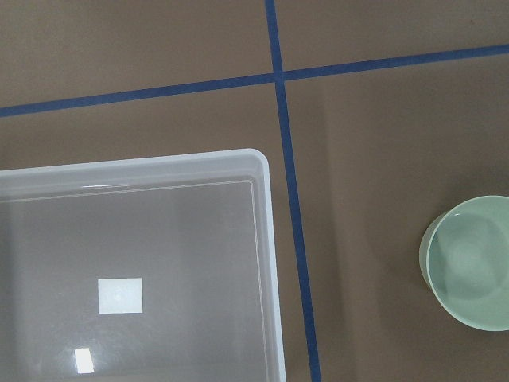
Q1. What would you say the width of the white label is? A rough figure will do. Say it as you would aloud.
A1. Four centimetres

